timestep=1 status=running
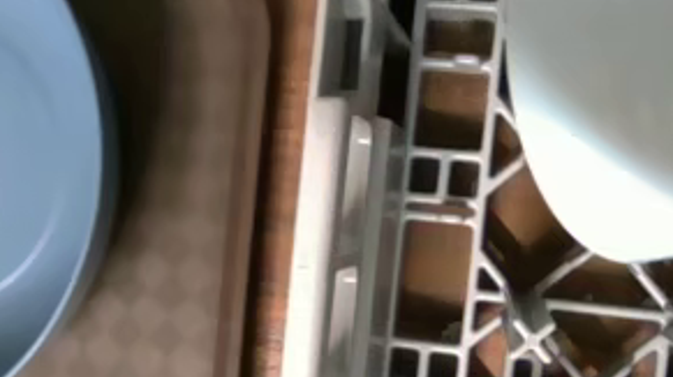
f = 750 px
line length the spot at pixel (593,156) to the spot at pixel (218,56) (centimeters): 17.0
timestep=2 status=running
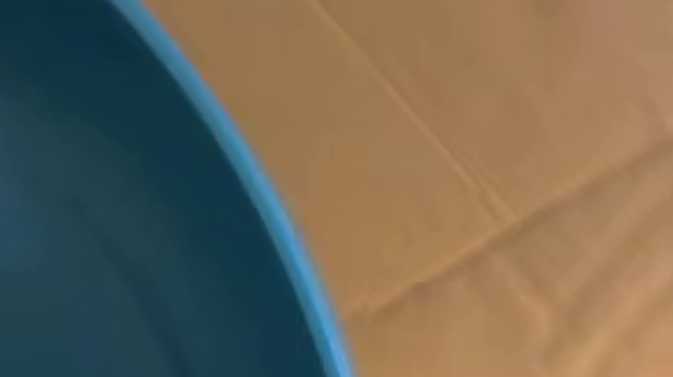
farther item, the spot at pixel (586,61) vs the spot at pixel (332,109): spot at pixel (332,109)
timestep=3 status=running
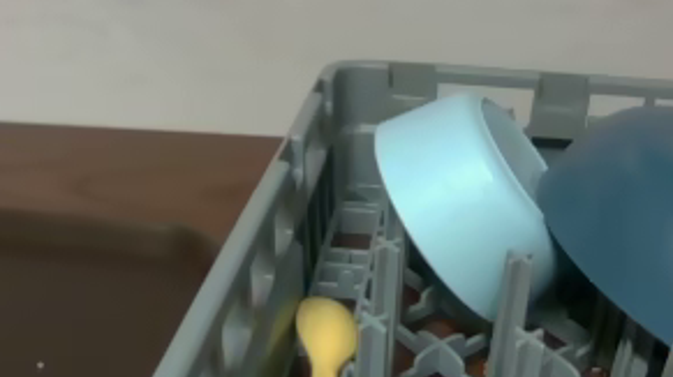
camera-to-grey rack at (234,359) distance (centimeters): 26.1
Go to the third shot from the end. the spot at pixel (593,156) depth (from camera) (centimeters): 16.4
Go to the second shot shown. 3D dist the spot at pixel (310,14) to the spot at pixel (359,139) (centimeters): 7.1
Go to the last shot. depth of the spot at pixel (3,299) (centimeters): 41.4
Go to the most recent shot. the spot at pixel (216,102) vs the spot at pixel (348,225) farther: spot at pixel (216,102)
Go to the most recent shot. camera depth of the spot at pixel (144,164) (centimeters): 57.6
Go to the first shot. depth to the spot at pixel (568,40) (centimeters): 16.2
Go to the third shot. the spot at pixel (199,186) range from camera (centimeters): 54.9
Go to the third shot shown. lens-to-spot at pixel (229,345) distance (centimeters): 25.5
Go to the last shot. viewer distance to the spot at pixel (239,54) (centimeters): 60.7
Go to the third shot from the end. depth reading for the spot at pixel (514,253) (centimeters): 26.4
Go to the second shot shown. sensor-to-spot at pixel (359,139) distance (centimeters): 42.0
